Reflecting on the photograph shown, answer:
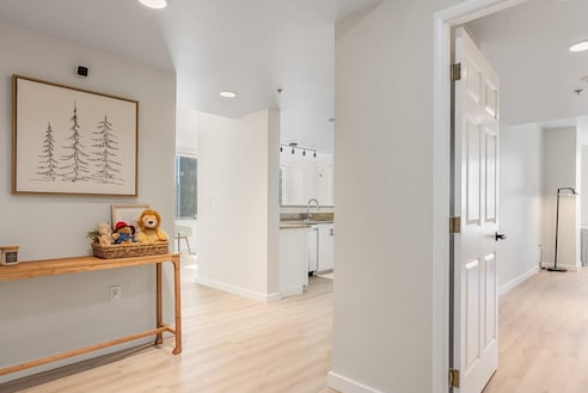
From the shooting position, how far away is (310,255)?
5718mm

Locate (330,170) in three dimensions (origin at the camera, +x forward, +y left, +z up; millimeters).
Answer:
(8957, -887, 625)

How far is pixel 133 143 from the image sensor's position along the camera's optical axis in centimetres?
301

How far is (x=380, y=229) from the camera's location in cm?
205

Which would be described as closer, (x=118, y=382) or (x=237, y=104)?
(x=118, y=382)

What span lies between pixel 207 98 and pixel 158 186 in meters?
1.21

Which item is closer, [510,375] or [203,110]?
[510,375]

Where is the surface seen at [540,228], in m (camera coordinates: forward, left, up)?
(6.64, -4.54, -0.59)

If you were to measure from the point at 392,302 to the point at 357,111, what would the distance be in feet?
3.59

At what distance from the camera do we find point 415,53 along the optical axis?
6.29 ft

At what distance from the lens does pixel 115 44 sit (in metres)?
2.74

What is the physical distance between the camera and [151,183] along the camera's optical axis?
10.4 feet

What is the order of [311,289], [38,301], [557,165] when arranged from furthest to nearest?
1. [557,165]
2. [311,289]
3. [38,301]

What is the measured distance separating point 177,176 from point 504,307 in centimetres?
662

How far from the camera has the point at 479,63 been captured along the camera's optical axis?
211 cm

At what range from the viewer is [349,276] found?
221 centimetres

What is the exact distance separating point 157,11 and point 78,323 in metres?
2.16

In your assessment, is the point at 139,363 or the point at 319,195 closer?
the point at 139,363

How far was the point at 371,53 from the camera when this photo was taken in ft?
6.94

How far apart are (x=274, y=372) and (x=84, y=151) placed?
203cm

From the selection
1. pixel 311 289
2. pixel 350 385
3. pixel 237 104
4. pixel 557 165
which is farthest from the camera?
pixel 557 165

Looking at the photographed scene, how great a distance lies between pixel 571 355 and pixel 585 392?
25.2 inches

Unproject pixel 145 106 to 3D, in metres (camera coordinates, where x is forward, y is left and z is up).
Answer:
(3.12, 1.19, 0.72)
